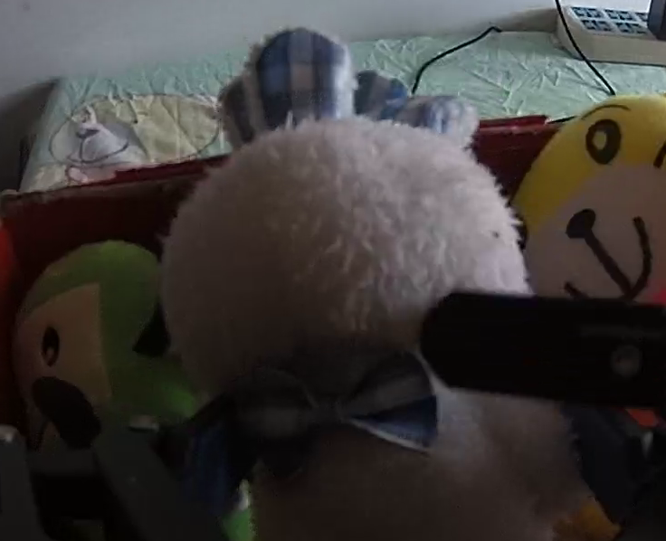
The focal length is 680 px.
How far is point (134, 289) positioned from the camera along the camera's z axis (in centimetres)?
20.4

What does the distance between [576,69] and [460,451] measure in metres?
0.614

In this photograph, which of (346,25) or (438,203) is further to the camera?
(346,25)

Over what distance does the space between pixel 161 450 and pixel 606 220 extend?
0.177m

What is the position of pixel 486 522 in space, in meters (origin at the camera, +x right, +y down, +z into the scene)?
(0.028, 0.048, 0.119)

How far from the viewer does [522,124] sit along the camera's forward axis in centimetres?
27.8

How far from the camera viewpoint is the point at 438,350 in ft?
0.354

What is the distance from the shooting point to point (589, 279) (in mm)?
225

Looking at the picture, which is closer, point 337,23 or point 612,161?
point 612,161

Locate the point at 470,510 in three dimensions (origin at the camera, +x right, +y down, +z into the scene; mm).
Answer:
(25, 46, 120)

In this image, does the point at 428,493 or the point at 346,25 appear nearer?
the point at 428,493

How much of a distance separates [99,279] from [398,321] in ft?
0.409

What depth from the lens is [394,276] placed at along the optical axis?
4.70 inches

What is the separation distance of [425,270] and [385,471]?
0.038 metres

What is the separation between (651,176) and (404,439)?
0.491 ft

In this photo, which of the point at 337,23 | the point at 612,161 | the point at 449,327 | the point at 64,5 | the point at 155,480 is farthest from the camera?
the point at 337,23

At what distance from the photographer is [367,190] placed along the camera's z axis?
12.5cm

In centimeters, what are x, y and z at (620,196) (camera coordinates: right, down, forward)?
(10.1, -2.6, 22.1)

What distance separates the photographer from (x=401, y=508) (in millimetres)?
121

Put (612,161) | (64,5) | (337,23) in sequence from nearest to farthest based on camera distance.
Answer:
(612,161) → (64,5) → (337,23)

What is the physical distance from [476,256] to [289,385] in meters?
0.042

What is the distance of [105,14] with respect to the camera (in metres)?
0.601

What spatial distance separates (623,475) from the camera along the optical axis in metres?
0.103
